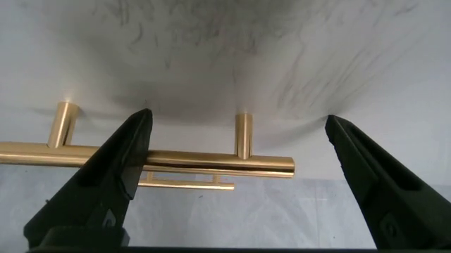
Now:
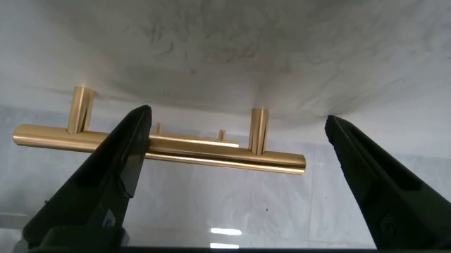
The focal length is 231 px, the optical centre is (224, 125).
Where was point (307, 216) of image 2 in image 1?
out of view
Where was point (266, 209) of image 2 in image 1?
out of view
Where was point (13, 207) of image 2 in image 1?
out of view
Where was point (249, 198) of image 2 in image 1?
out of view
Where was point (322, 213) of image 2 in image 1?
out of view
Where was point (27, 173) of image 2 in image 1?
out of view
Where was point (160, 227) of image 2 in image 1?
out of view
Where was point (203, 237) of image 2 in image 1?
out of view
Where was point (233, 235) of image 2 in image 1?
out of view
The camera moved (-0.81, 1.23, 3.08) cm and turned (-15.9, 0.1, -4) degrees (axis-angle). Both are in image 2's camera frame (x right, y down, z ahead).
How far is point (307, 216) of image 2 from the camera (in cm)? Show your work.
In image 1: out of view, so can't triangulate
Depth ≈ 53.5 cm
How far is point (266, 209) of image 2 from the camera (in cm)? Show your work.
In image 1: out of view, so can't triangulate
Depth ≈ 51.4 cm
